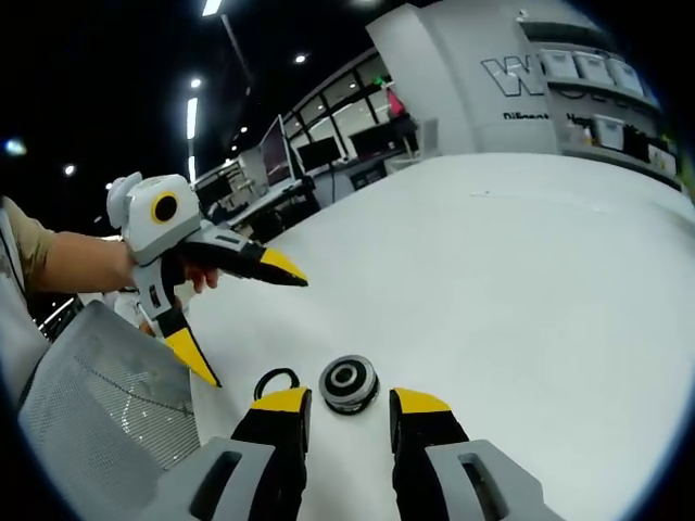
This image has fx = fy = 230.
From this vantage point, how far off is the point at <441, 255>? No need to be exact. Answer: Around 269 millimeters.
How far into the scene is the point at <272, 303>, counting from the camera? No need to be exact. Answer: Around 317 millimeters.
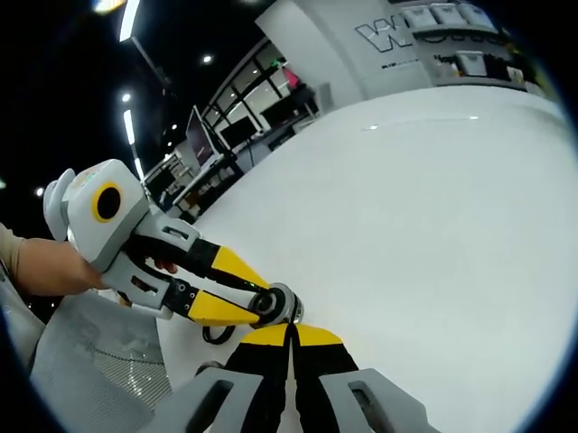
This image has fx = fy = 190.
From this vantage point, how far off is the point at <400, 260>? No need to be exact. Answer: Around 124 millimeters.
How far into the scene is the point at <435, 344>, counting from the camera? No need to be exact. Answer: Around 69 millimeters.
